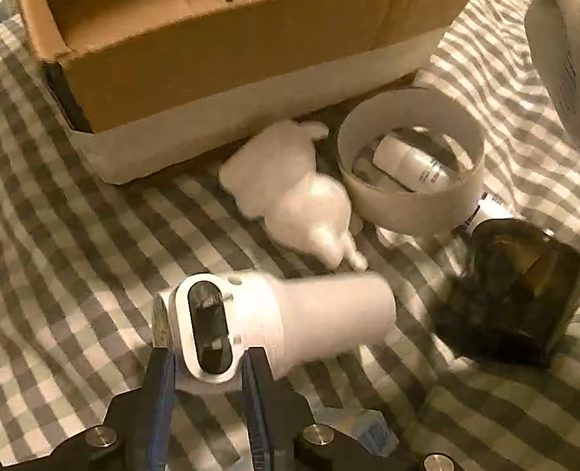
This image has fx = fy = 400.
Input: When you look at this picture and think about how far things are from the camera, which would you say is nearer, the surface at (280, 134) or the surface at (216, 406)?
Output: surface at (216, 406)
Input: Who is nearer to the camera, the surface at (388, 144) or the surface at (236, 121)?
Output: surface at (236, 121)
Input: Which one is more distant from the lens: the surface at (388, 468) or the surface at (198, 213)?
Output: surface at (198, 213)
